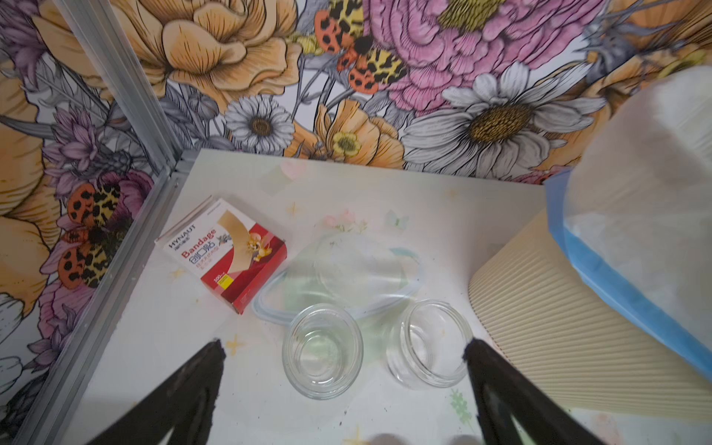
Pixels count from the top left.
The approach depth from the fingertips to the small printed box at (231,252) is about 22.6 cm.
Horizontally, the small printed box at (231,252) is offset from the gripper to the left.
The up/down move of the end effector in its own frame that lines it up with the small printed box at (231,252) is 11.2 cm down.
